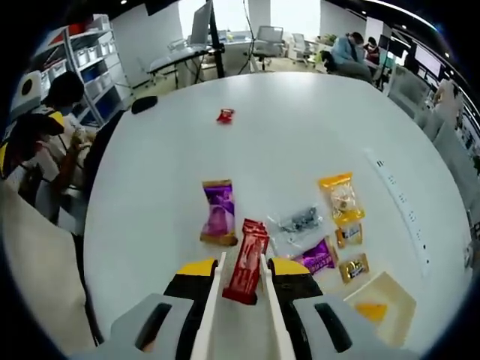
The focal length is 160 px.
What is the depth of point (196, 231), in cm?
18.4
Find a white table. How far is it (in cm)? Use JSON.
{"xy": [149, 172], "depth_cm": 24.1}
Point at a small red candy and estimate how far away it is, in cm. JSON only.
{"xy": [223, 115], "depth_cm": 29.5}
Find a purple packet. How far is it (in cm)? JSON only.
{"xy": [218, 222], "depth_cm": 17.0}
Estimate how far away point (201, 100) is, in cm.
36.7
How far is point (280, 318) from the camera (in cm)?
4.9
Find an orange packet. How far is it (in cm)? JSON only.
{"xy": [342, 199], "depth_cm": 17.4}
